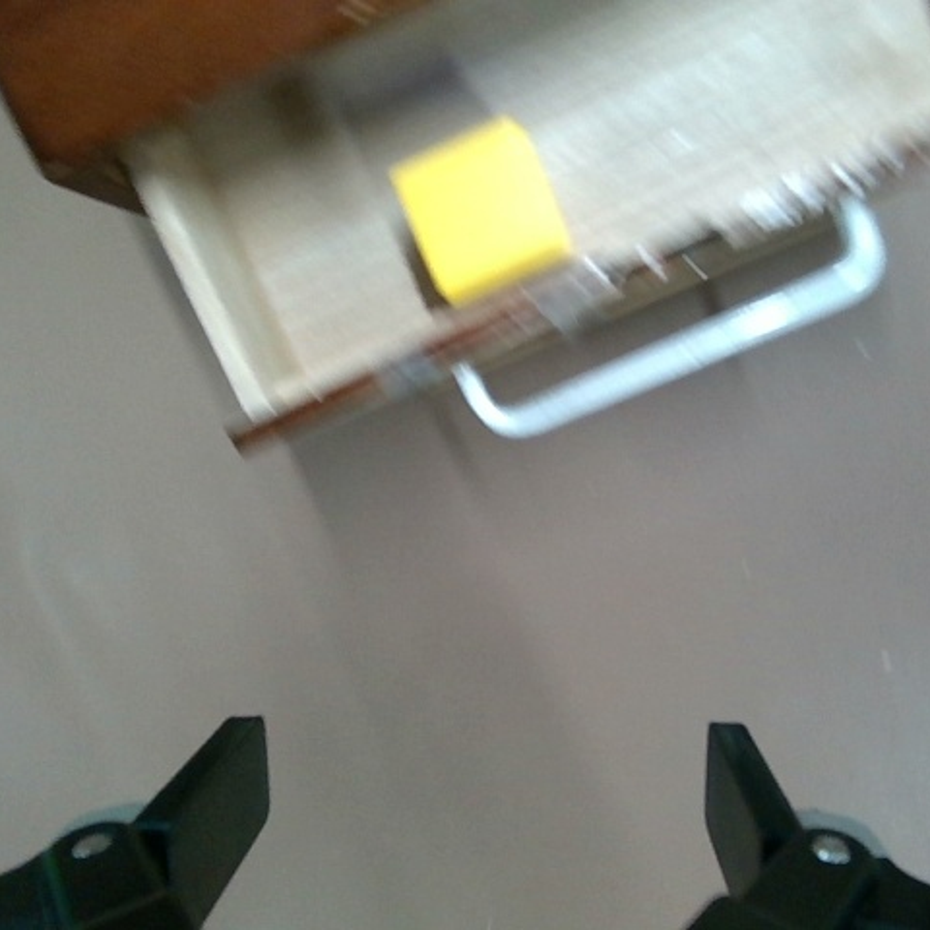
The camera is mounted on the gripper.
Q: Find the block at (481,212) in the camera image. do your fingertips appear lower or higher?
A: lower
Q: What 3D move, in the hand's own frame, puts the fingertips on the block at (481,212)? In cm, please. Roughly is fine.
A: left by 1 cm; up by 14 cm; forward by 12 cm
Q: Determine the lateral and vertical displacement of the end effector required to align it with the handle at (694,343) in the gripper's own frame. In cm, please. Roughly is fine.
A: right by 7 cm; up by 9 cm
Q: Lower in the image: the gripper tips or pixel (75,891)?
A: pixel (75,891)
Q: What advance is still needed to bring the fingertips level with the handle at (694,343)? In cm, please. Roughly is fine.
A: approx. 14 cm
